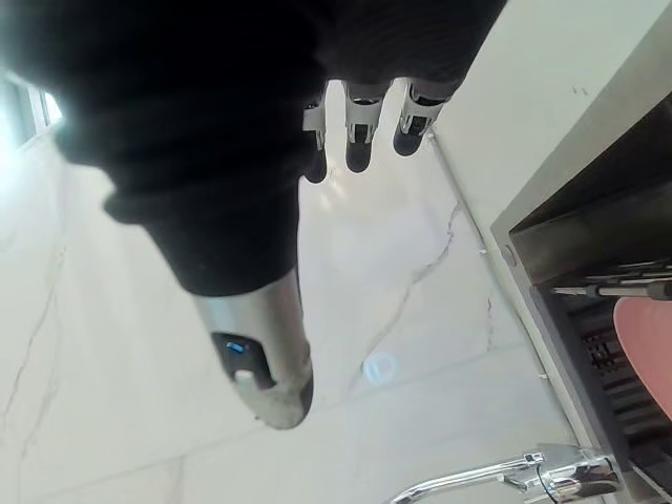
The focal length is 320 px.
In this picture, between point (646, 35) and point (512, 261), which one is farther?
point (512, 261)

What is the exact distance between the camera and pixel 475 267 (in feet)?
1.71

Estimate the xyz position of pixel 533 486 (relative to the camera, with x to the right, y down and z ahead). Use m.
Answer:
(0.232, 0.252, 0.359)

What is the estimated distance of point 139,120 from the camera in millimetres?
46

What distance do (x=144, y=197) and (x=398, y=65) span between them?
0.06 meters

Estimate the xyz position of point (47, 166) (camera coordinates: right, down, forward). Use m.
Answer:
(-0.638, -0.224, 0.712)

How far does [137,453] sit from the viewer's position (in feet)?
1.94

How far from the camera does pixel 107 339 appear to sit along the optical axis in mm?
626

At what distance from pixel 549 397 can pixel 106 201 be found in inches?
23.46

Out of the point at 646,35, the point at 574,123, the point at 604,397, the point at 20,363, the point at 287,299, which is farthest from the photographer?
the point at 20,363

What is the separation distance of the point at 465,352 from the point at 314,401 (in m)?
0.27

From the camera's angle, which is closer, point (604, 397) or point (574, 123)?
point (574, 123)

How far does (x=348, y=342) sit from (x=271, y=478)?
26.6 cm

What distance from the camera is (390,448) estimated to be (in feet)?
1.73

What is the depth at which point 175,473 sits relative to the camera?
0.57m

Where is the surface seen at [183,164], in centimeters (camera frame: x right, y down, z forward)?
(-2.2, -1.5, 4.9)

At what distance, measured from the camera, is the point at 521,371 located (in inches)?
19.21

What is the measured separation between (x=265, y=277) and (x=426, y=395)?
53.6 cm

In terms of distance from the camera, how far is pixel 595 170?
0.18 meters

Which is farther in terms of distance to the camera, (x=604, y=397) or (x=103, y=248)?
(x=103, y=248)

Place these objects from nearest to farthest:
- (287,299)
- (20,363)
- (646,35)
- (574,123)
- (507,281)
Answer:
(287,299) < (646,35) < (574,123) < (507,281) < (20,363)

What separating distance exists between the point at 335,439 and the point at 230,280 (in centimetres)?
57.7

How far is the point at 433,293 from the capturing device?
537 millimetres
